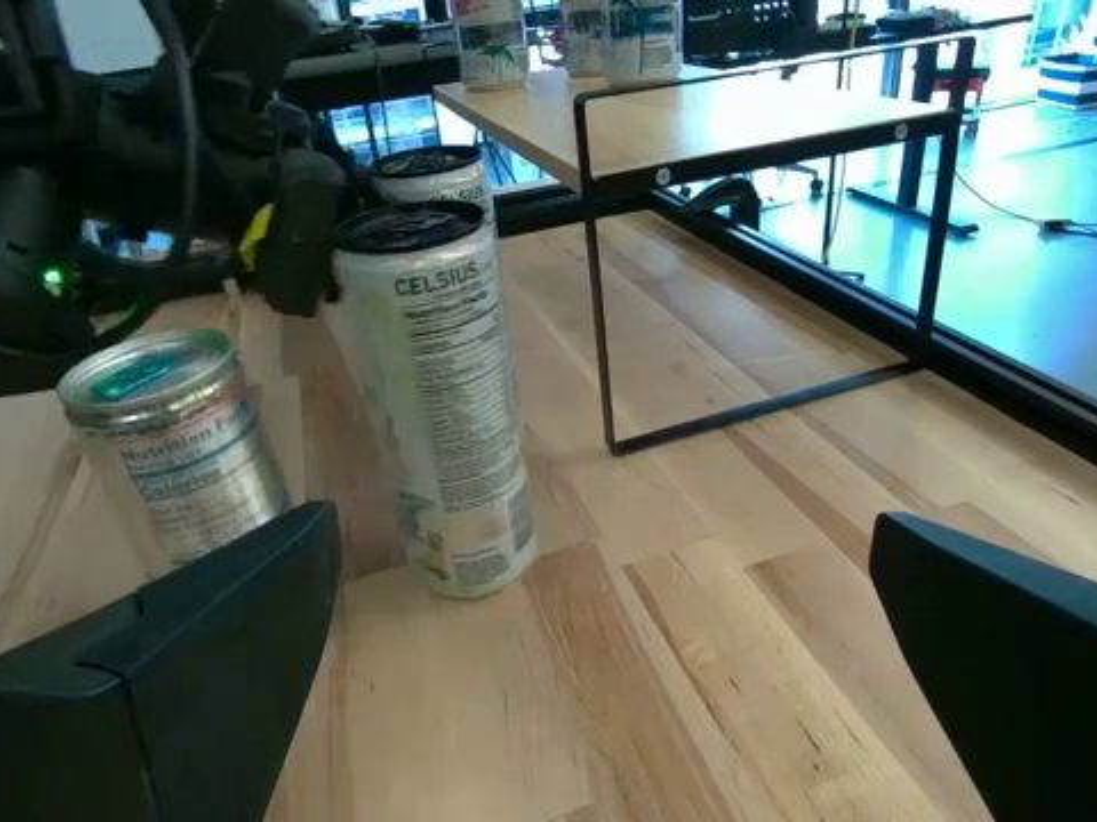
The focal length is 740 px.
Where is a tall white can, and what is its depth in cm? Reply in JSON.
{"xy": [437, 391], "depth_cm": 26.1}
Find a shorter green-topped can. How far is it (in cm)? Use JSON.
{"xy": [163, 446], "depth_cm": 22.2}
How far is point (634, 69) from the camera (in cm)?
52.6
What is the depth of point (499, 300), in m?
0.259
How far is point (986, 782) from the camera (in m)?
0.087
